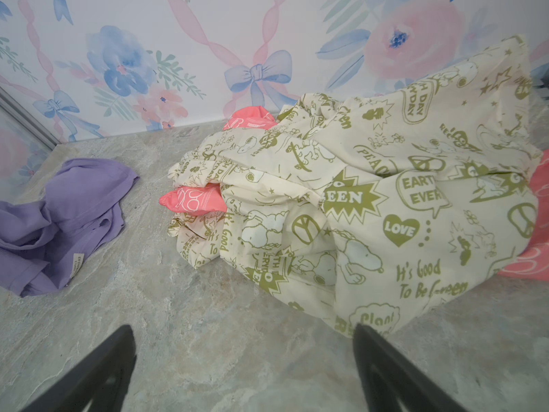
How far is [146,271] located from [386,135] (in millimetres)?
386

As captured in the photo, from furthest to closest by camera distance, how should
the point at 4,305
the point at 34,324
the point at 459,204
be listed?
the point at 4,305 > the point at 34,324 > the point at 459,204

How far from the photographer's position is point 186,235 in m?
0.346

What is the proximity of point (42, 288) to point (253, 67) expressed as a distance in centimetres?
53.5

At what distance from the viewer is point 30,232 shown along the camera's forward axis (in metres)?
0.336

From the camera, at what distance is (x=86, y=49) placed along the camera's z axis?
1.465 ft

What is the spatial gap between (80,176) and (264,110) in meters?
0.380

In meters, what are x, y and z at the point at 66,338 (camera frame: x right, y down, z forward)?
(-0.319, 0.190, 0.314)

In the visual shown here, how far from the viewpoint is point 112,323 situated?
316 mm

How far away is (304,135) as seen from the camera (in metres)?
0.304

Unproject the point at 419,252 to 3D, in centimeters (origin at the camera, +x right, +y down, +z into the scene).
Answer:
(12.0, 3.7, 21.2)

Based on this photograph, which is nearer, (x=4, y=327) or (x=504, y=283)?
(x=504, y=283)

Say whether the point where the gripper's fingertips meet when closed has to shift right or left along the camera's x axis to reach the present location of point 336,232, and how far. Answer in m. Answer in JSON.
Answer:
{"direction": "right", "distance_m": 0.069}

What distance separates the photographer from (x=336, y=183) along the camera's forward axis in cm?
22.5

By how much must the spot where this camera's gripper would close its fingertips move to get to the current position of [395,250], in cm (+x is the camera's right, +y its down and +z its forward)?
(11.1, -1.7, 11.1)

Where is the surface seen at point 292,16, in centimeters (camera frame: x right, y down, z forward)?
(2.8, -30.5, 40.3)

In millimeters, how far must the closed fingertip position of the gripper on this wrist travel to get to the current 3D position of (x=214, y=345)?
232

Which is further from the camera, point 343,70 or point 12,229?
point 343,70

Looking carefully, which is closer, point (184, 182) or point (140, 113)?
point (184, 182)

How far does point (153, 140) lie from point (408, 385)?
621mm

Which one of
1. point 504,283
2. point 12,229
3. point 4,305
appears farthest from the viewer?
point 4,305

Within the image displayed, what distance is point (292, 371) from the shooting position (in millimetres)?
263

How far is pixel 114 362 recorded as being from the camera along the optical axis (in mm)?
77

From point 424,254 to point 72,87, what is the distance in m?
0.761

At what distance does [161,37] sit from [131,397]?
560 millimetres

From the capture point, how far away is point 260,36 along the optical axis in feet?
1.399

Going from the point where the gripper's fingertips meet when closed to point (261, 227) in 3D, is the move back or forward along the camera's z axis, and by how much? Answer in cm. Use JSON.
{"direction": "forward", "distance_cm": 14.5}
